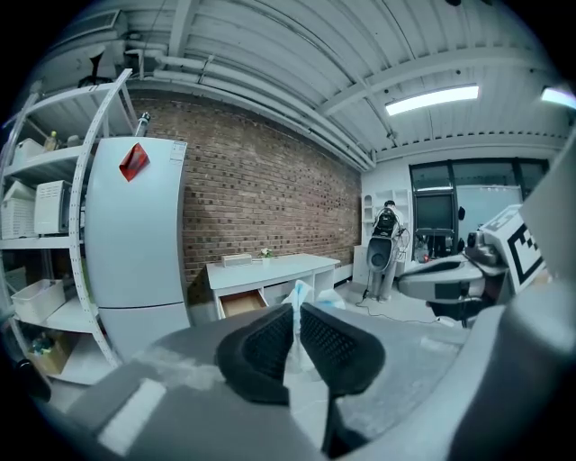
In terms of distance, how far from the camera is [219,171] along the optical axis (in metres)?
1.168

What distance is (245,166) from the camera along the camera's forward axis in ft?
4.351

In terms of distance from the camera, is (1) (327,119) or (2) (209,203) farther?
(1) (327,119)

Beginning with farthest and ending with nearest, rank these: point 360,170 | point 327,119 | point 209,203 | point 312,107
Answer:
point 360,170 > point 327,119 > point 312,107 > point 209,203

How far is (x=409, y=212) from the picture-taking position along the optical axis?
80.73 inches

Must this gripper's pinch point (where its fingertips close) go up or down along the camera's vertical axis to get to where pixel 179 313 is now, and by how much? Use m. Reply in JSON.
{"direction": "down", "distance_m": 0.365}

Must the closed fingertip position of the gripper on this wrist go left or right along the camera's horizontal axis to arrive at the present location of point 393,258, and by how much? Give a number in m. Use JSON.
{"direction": "right", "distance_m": 1.446}

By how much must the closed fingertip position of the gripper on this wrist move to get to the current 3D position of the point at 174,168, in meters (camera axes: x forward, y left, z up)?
(0.396, 0.583, 0.371)

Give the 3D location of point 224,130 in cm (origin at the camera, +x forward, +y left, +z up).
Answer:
(114.8, 70.8, 109.5)

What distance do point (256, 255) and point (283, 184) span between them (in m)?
0.918

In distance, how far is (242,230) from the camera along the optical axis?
134.6 centimetres

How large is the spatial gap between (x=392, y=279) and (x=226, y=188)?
2.454 meters

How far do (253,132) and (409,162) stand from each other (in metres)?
3.048

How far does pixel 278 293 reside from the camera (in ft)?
4.887

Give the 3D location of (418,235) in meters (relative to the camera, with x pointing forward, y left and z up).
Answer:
(2.282, -2.701, -0.044)

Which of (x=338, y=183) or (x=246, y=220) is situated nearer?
(x=246, y=220)

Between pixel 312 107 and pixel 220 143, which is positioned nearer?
pixel 220 143

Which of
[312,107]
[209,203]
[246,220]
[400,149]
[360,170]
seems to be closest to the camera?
[209,203]

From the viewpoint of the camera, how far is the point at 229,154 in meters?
1.215

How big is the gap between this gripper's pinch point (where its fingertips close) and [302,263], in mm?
1225

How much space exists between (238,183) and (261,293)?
3.533 ft

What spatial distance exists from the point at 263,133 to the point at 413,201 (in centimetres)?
314.4

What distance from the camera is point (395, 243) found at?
64.85 inches

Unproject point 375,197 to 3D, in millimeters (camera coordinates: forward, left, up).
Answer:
(2598, -1808, 769)

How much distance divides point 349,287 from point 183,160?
2.792 metres

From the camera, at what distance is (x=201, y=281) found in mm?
1094

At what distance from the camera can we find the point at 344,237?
2.533 meters
